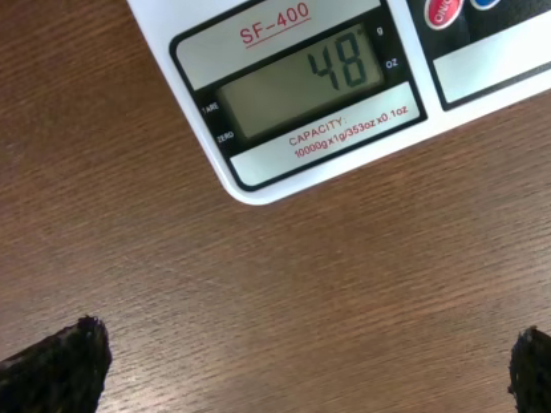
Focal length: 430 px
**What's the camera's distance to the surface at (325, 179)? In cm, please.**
About 16.4 centimeters.

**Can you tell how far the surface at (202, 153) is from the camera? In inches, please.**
About 6.7 inches.

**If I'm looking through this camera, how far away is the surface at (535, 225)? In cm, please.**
About 15.7 centimeters.

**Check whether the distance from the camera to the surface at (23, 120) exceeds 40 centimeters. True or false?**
False.

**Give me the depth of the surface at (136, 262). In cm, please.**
About 18.5 centimeters.

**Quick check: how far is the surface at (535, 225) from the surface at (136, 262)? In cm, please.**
About 16.0 centimeters.

